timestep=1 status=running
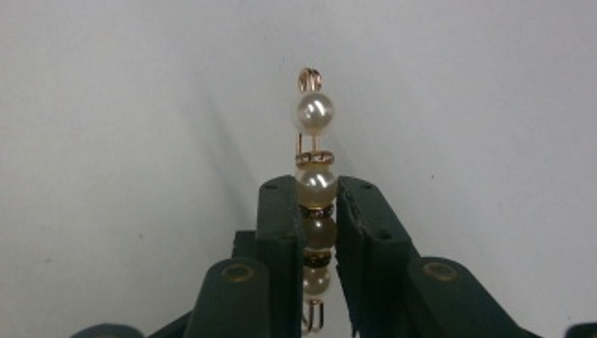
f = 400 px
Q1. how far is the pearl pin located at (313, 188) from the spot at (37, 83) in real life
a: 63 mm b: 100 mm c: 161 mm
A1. b

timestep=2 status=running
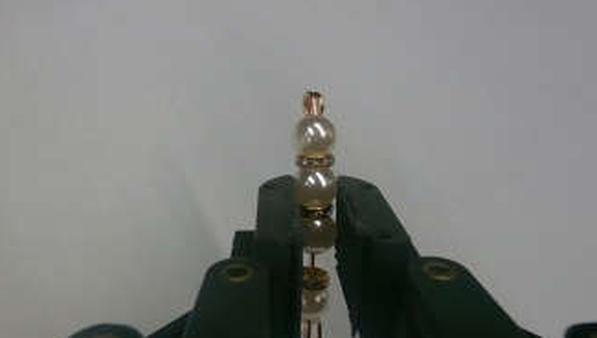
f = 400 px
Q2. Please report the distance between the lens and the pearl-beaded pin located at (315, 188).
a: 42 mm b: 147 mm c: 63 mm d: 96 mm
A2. d

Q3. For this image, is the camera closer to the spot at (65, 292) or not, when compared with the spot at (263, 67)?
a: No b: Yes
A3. b

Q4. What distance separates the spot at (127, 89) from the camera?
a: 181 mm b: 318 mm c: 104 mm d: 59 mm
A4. a

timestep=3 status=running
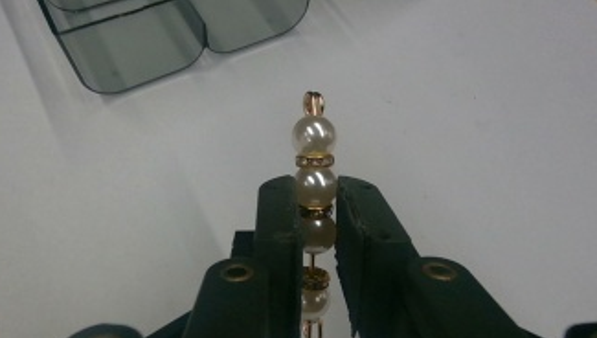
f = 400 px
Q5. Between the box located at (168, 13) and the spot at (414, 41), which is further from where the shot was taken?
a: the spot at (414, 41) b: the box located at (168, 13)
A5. a

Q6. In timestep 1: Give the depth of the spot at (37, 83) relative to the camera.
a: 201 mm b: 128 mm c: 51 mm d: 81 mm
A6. b

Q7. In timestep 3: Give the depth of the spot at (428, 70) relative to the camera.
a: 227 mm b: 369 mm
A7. a

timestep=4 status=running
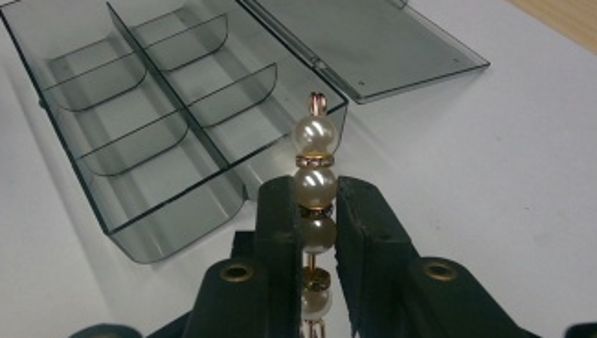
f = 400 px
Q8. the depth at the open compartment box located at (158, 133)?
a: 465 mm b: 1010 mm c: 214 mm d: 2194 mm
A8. c

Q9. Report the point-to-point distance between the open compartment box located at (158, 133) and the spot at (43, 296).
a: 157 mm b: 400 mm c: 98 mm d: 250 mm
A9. c

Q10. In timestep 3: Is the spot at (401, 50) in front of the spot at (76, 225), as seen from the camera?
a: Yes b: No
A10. b

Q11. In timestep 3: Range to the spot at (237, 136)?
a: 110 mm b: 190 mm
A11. b

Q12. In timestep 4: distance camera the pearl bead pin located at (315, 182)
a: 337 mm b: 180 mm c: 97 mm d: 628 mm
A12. c

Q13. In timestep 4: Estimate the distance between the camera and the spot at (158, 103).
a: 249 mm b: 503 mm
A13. a

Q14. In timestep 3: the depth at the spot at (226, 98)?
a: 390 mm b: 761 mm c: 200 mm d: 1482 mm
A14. c

